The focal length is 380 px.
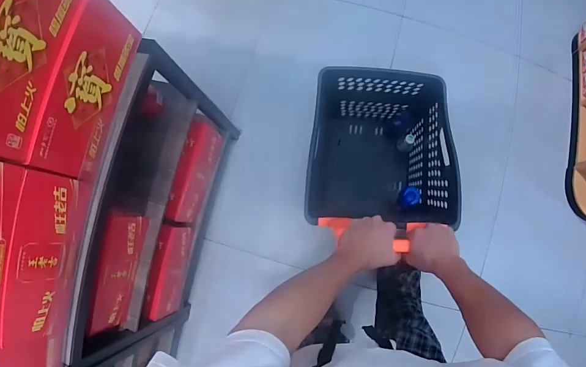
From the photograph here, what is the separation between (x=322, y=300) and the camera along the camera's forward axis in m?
0.503

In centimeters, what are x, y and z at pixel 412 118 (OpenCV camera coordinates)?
(41.4, -22.7, 126.1)

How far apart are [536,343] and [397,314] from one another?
1.813 feet

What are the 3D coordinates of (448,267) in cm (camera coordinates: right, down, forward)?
(25.9, 13.9, 58.3)

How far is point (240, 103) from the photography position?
5.305ft

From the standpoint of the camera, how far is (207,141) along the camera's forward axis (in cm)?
127.3

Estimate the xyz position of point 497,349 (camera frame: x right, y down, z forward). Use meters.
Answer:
(0.248, 0.200, 0.379)

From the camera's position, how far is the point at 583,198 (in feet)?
4.194

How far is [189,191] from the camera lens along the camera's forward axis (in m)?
1.245

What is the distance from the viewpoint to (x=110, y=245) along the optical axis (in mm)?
856

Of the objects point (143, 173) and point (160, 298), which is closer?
point (143, 173)

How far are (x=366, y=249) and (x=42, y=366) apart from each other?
2.352 feet

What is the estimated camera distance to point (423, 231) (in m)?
0.635

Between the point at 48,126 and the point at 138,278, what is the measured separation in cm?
61.4

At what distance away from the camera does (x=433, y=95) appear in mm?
1068

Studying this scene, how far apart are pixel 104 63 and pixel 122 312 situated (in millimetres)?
714

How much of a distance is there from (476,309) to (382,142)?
1.028 meters

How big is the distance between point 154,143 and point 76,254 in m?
0.440

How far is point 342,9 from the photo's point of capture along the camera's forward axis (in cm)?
160.0
